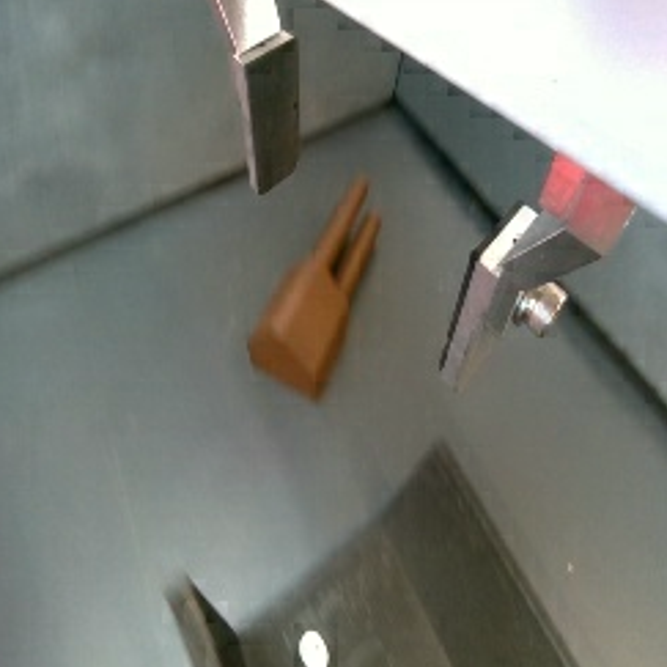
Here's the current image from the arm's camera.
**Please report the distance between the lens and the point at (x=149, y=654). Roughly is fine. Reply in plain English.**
The camera is separated from the point at (x=149, y=654) by 17 centimetres.

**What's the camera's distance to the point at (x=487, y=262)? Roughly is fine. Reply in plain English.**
The point at (x=487, y=262) has a depth from the camera of 10 centimetres.

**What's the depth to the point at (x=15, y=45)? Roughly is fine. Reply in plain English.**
The z-distance from the camera to the point at (x=15, y=45) is 25 centimetres.

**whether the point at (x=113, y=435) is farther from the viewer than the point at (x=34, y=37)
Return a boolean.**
False

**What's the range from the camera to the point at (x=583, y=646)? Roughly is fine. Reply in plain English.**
The distance from the camera to the point at (x=583, y=646) is 17 centimetres.

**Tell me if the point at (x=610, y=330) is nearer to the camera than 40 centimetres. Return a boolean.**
True

